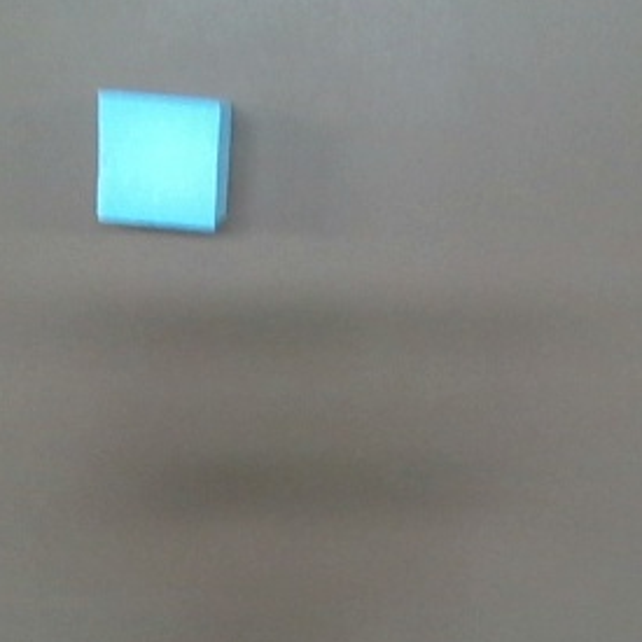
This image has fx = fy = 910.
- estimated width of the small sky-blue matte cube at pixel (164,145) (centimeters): 6.3
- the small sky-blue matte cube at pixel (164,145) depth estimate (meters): 0.444
